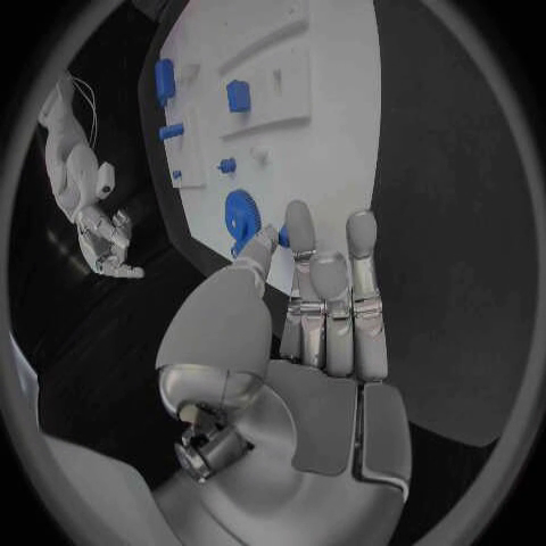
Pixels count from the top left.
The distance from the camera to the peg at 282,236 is 5.6 inches.
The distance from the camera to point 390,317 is 5.4 inches.
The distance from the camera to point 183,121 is 6.9 inches.
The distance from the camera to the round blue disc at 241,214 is 7.0 inches.
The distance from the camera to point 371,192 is 3.9 inches.
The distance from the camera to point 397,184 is 3.5 inches.
